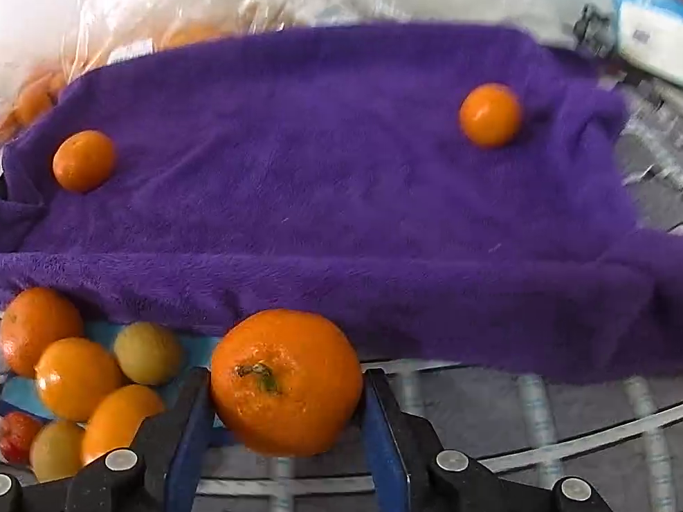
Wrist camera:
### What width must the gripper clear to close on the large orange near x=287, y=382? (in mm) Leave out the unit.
39

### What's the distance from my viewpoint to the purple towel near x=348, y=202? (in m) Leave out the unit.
0.184

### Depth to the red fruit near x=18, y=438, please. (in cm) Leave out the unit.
12.9

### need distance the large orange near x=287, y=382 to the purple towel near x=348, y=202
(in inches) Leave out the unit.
4.2

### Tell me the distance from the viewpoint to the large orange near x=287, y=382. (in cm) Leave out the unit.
9.9

